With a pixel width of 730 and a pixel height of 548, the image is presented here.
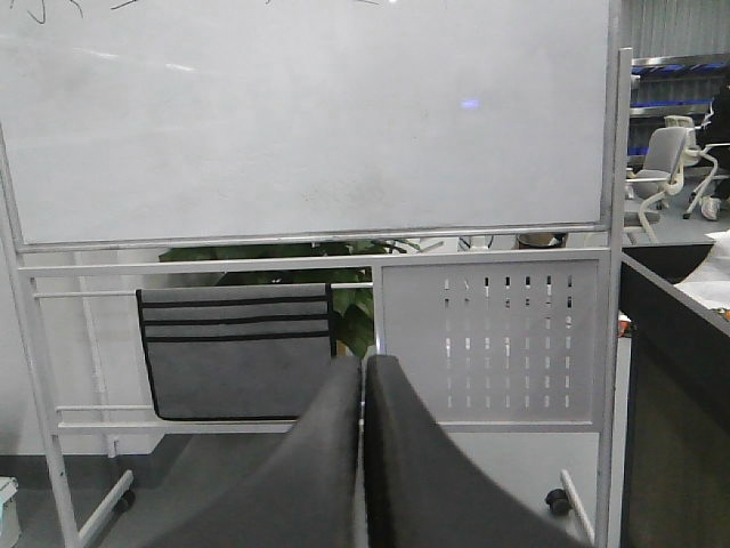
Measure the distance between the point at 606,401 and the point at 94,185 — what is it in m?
1.105

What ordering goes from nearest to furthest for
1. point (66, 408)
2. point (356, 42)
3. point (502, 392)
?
point (356, 42), point (502, 392), point (66, 408)

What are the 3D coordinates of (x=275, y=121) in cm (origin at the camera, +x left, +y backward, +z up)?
(16.2, -106.0, 25.6)

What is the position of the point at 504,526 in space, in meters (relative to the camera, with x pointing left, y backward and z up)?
(-0.016, -0.062, -0.029)

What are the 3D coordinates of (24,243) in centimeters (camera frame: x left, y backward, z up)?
(69.6, -117.5, 3.0)

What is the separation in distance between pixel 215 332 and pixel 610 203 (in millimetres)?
816

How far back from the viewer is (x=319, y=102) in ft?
3.425

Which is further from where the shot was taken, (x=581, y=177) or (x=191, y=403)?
(x=191, y=403)

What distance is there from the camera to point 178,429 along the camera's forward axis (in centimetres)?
124.8

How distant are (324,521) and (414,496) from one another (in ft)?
0.040

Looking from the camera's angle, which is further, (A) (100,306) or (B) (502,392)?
(A) (100,306)

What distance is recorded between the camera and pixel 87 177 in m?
1.121

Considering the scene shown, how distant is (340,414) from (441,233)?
3.335 ft

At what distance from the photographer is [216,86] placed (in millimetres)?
1051

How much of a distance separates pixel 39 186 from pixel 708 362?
122.2 centimetres

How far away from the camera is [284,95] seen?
104.6cm

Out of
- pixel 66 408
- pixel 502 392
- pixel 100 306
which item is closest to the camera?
pixel 502 392

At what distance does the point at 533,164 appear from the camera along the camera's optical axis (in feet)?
3.430

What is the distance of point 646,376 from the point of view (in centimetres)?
108.9

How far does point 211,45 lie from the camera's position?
103.0cm

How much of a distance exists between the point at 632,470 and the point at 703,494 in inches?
10.91

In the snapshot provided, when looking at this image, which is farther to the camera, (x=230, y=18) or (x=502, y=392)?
(x=502, y=392)

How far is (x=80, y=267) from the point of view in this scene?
1.170m
